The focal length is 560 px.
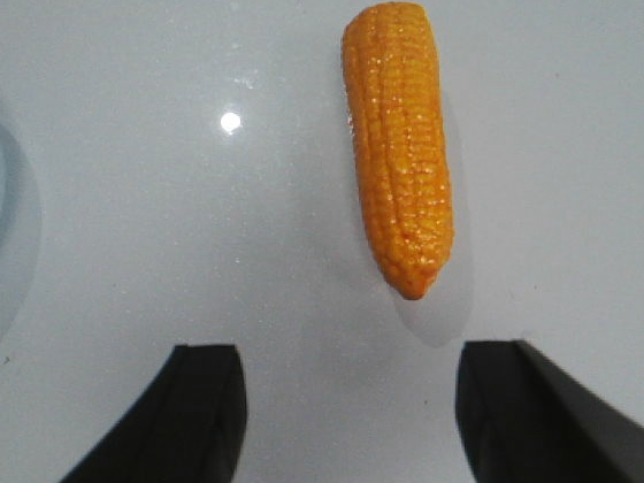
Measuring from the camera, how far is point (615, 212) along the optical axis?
0.260 m

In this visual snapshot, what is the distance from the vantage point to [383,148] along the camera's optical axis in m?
0.234

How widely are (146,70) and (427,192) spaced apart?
0.173 meters

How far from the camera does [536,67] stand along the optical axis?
28.7 cm

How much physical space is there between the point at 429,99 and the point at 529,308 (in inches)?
4.01

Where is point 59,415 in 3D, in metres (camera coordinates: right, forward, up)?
(-0.115, 0.254, -0.076)

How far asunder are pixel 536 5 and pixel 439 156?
0.128 metres

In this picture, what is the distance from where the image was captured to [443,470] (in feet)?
0.769

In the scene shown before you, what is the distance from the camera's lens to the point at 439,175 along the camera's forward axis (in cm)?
23.1

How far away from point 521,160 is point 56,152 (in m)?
0.233

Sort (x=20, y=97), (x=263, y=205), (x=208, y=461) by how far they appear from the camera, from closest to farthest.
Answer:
(x=208, y=461) < (x=263, y=205) < (x=20, y=97)

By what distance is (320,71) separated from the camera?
0.297m

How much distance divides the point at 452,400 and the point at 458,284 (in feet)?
0.166

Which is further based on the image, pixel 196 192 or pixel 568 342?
pixel 196 192

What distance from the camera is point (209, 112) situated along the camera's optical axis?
0.295m

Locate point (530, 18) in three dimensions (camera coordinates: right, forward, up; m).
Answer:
(0.110, 0.296, 0.117)

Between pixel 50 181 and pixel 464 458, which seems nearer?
pixel 464 458

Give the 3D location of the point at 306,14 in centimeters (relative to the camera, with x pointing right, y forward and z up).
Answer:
(-0.8, 30.9, 12.4)

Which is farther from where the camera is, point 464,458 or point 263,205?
point 263,205

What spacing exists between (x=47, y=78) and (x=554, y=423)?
0.311 m

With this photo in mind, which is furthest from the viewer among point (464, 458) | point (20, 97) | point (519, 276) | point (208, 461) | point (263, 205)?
point (20, 97)

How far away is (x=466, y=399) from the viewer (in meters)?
0.108

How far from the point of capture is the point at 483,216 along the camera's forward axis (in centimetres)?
26.5
